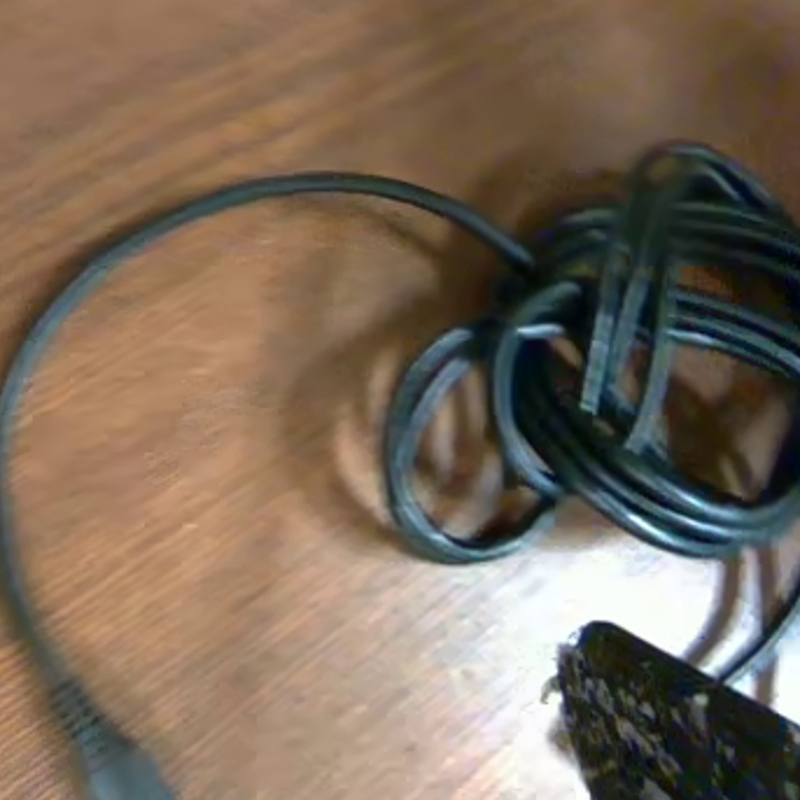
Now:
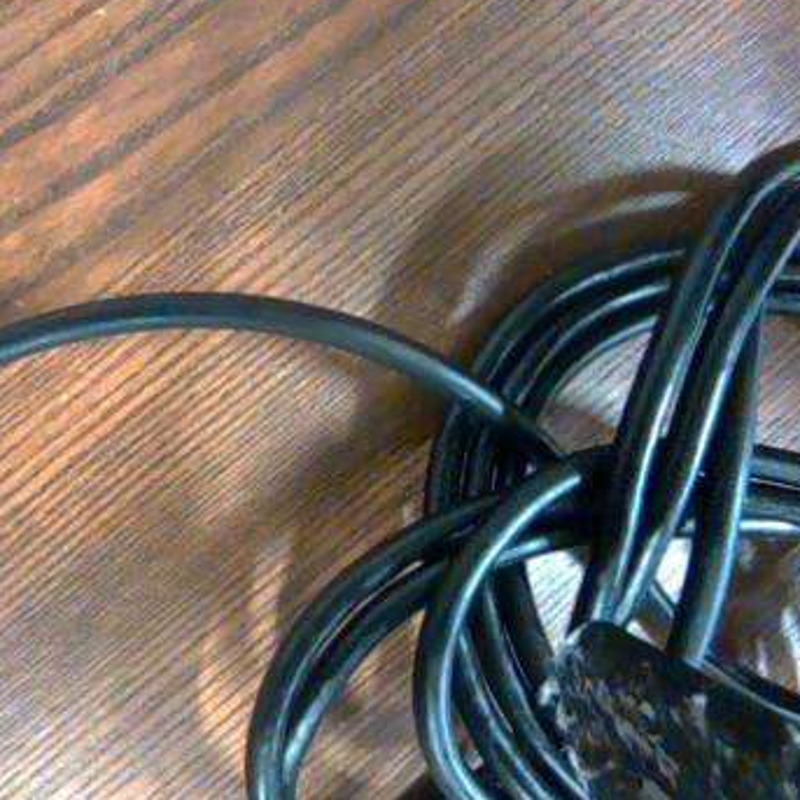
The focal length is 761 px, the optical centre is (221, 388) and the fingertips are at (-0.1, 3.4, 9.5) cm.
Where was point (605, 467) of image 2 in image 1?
[591, 284]
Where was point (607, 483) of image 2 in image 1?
[592, 289]
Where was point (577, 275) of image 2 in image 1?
[565, 214]
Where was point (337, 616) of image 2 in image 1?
[425, 364]
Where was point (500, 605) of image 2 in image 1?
[535, 375]
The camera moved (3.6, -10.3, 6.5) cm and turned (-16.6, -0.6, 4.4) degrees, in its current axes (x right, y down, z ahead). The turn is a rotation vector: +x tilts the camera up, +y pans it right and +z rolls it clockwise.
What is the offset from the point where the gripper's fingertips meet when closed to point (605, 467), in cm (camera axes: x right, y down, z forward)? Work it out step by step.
Match in image 1: (591, 284)
Lens distortion: small
Without the rotation = (591, 284) rotated by (16.6, 0.6, -4.4) degrees = (617, 9)
Parallax in y = 9 - 467 = -458 px
Pixels from centre = 9 - 388 = -379 px
Depth = (focal length · move down - pixels from centre · move ahead) / parallax = (761 · (-10.3) - (-379) · 6.5) / (-458) = (-7838.3 - (-2463.5)) / (-458) = -5374.8 / (-458) = 11.7 cm
Right of the camera = (x - centre x) · depth / focal length = (605 - 221) · 11.7 / 761 = 5.9 cm
Down from the camera = (y - centre y) · depth / focal length = (467 - 388) · 11.7 / 761 = 1.2 cm
Offset = (right, down, depth) - fingertips = (5.9, 1.2, 11.7) - (-0.1, 3.4, 9.5) = (6.0, -2.2, 2.2) cm
Between the fingers? no
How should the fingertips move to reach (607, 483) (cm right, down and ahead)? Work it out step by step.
Match in image 1: (592, 289)
Lens distortion: small
Without the rotation = (592, 289) rotated by (16.6, 0.6, -4.4) degrees = (618, 15)
Parallax in y = 15 - 483 = -468 px
Pixels from centre = 15 - 388 = -373 px
Depth = (focal length · move down - pixels from centre · move ahead) / parallax = (761 · (-10.3) - (-373) · 6.5) / (-468) = (-7838.3 - (-2424.5)) / (-468) = -5413.8 / (-468) = 11.6 cm
Right of the camera = (x - centre x) · depth / focal length = (607 - 221) · 11.6 / 761 = 5.9 cm
Down from the camera = (y - centre y) · depth / focal length = (483 - 388) · 11.6 / 761 = 1.4 cm
Offset = (right, down, depth) - fingertips = (5.9, 1.4, 11.6) - (-0.1, 3.4, 9.5) = (6.0, -2.0, 2.1) cm
Between the fingers? no
